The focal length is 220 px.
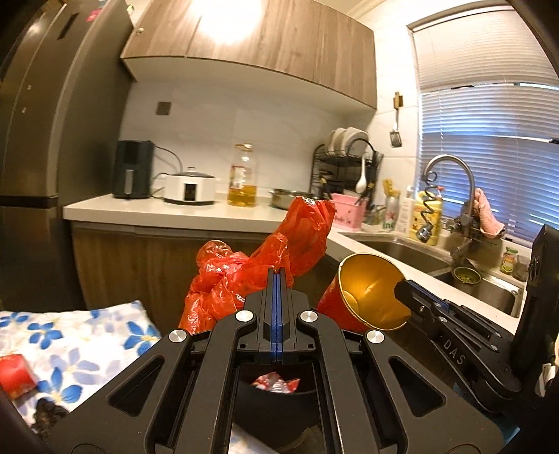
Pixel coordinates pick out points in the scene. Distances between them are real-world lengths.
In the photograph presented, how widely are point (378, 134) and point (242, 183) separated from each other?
0.883 meters

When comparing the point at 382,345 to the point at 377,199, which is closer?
the point at 382,345

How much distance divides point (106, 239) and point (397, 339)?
0.973m

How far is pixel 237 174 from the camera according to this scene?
1.076m

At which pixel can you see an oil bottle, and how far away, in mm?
[243, 178], 1084 mm

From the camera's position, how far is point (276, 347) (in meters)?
0.070

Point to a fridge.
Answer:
(38, 140)

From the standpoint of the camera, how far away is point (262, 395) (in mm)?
184

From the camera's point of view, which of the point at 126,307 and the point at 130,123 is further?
the point at 130,123

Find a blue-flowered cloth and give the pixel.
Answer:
[80, 335]

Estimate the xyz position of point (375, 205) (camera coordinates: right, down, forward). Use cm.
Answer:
(55.1, -9.6, 110.6)

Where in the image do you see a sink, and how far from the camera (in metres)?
(412, 251), 0.770 metres

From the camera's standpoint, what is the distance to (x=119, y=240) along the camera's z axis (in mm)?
640

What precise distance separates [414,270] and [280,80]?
110.8 centimetres

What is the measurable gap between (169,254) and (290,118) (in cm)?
112.9

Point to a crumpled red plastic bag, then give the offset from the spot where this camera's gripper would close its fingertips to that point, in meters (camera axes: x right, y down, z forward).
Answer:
[259, 269], offset (-0.012, -0.004, 0.006)

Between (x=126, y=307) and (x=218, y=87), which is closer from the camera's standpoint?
(x=126, y=307)

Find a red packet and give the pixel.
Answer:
(16,374)

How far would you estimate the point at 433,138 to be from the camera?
2.621ft

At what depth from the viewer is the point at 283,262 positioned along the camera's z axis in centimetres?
13.2

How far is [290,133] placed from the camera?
52.88 inches

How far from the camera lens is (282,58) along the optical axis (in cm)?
87.4

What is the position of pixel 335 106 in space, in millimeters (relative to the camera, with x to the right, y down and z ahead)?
(399, -790, 1255)
